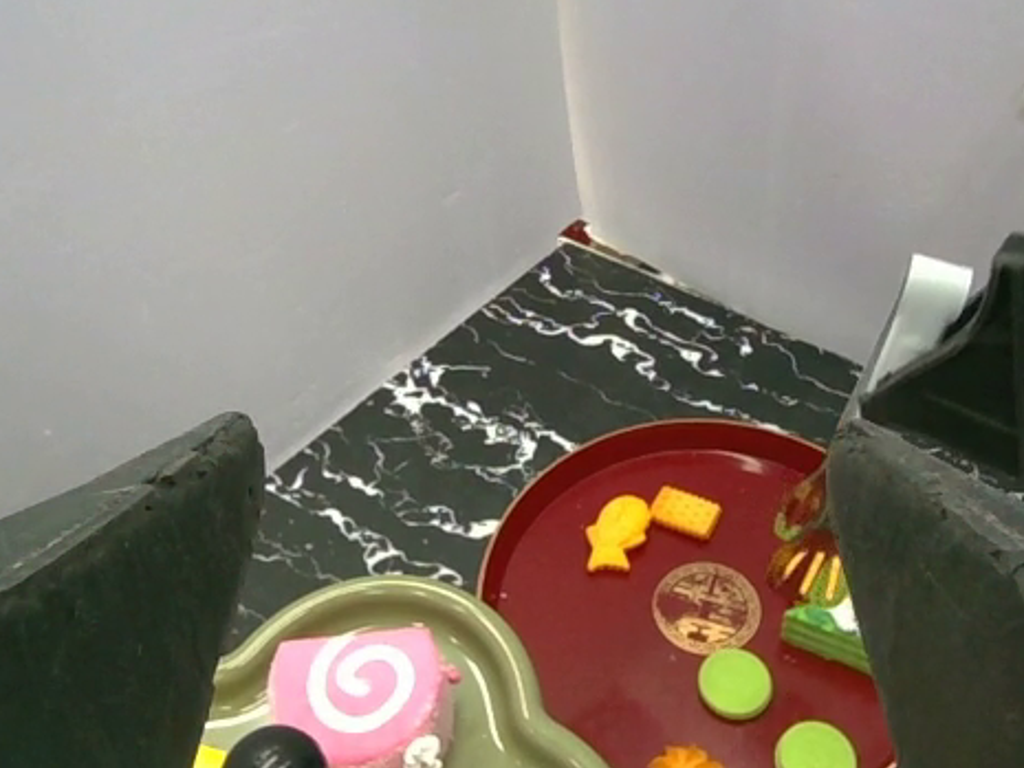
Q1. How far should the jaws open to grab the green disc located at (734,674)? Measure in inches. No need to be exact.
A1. approximately 2 in

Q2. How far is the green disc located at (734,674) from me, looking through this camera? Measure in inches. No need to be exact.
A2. approximately 23 in

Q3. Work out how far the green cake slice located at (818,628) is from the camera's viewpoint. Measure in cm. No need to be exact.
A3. approximately 59 cm

